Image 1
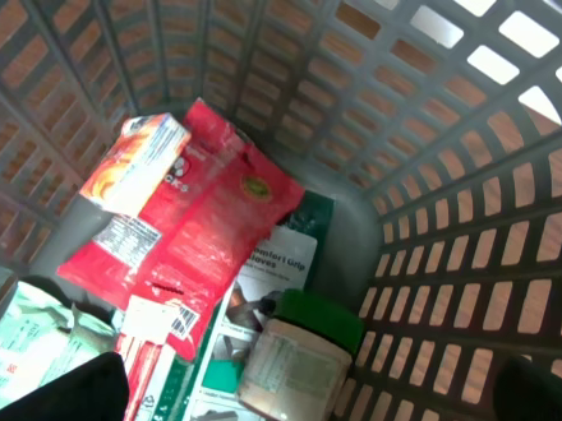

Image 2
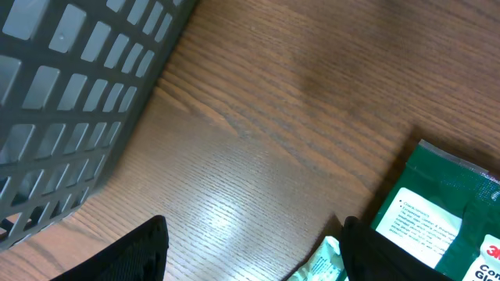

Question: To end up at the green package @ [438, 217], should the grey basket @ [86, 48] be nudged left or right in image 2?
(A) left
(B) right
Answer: (B) right

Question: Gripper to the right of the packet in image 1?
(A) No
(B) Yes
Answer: (B) Yes

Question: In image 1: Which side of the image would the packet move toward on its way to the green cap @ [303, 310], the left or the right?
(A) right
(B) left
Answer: (A) right

